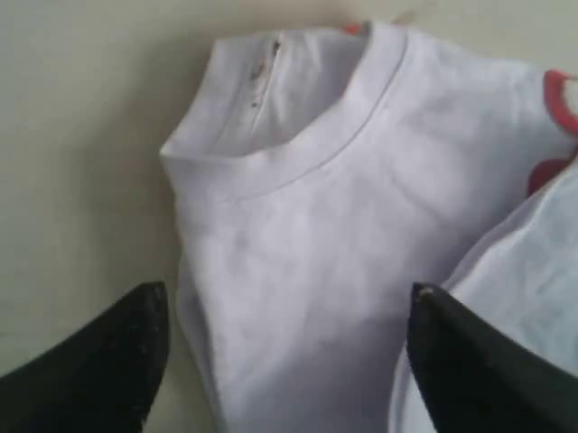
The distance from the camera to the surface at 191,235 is 173 mm.
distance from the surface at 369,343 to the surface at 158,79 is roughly 144 mm
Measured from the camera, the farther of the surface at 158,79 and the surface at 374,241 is the surface at 374,241.
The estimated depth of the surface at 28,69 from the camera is 157 mm.
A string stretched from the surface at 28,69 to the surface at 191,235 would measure 81 mm.
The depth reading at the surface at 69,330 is 157 mm.
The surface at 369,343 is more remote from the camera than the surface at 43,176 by 43 mm.
